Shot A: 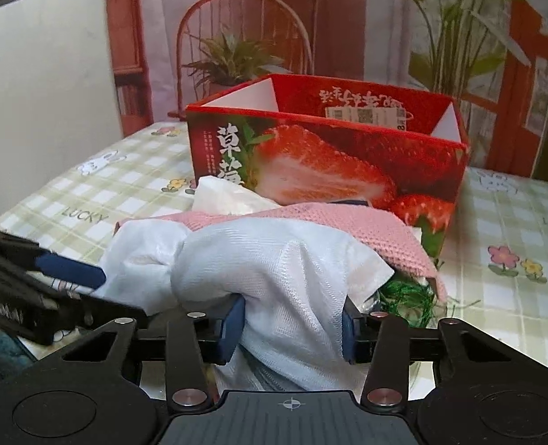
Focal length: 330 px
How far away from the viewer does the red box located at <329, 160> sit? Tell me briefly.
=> Estimated at 32.0cm.
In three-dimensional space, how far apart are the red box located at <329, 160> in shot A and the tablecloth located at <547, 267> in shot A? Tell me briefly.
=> Close to 29.2cm.
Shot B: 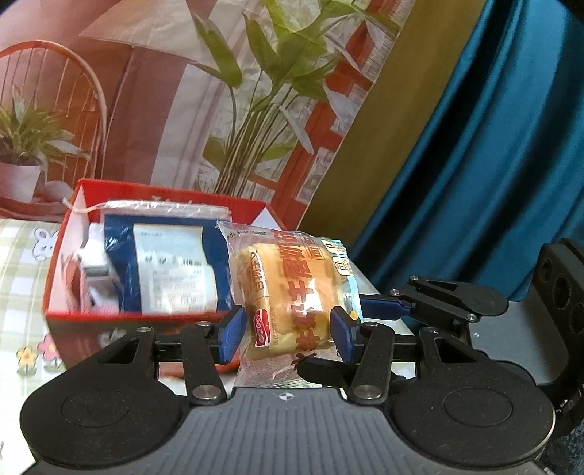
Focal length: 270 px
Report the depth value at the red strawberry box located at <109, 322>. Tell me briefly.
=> Somewhere near 16.7cm.
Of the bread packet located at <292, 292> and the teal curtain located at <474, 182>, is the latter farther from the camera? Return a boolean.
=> True
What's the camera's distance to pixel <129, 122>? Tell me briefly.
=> It's roughly 40.1cm from the lens.
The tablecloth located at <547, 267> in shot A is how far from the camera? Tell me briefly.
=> Roughly 29.1cm from the viewpoint.
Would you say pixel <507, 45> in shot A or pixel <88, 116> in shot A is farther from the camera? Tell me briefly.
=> It would be pixel <88, 116> in shot A.
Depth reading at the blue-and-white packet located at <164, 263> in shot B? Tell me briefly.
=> Its depth is about 26.9cm.
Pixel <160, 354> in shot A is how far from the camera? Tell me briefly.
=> It's about 8.3cm away.
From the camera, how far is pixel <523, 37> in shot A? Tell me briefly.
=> 40.3cm or so.
